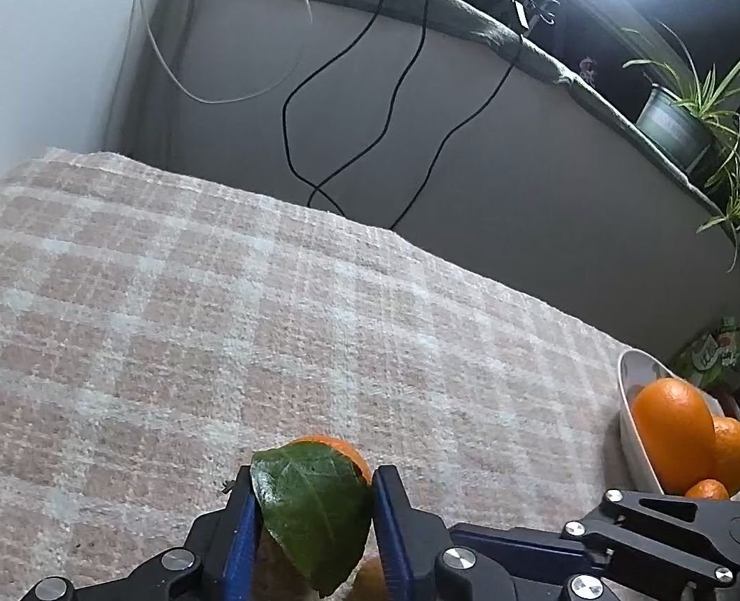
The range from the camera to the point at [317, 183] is five hundred thirty-two millimetres.
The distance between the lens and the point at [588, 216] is six hundred fourteen millimetres.
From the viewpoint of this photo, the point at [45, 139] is two hundred forty-two millimetres away.
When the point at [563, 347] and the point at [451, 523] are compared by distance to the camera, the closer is the point at [451, 523].
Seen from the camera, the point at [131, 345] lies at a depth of one hundred forty-seven millimetres.
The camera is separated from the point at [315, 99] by four hundred sixty-one millimetres.
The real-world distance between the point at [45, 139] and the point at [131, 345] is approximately two hundred thirty millimetres.
